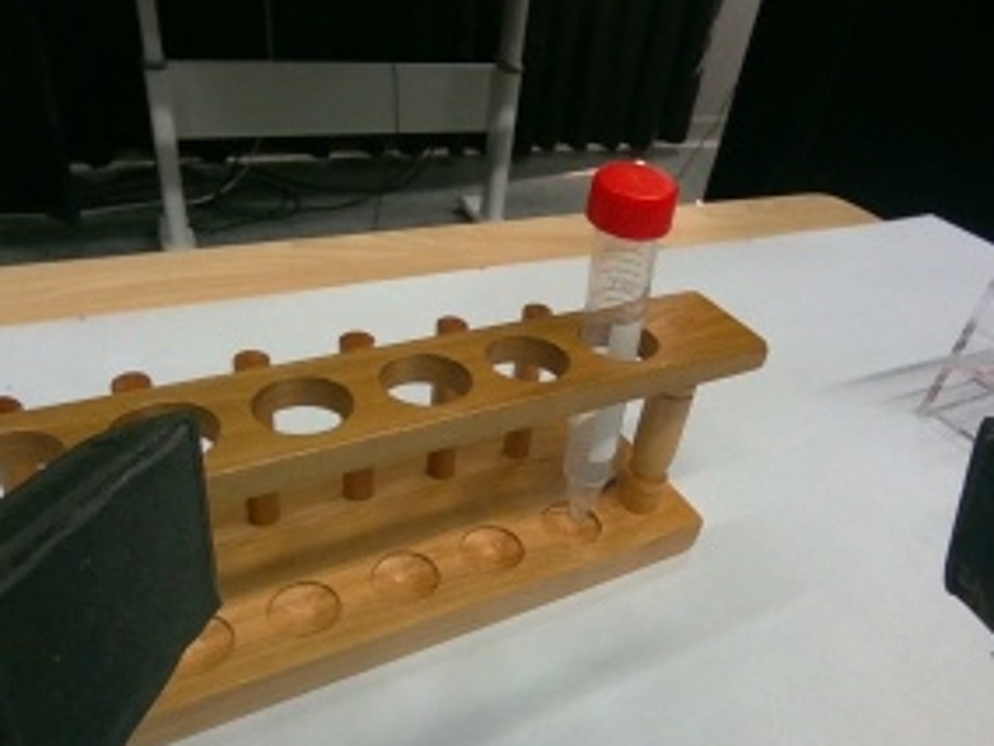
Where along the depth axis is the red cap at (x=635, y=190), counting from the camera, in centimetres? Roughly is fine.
18 cm.
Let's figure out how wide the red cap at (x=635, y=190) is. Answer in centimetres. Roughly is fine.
2 cm.
